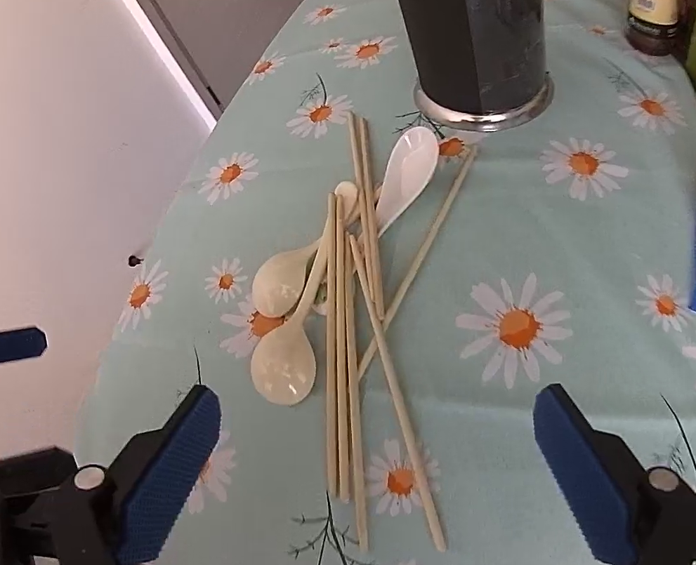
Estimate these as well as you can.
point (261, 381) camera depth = 10 inches
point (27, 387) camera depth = 44 inches
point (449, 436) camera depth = 8 inches
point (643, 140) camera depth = 10 inches
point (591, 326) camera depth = 8 inches
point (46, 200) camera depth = 46 inches
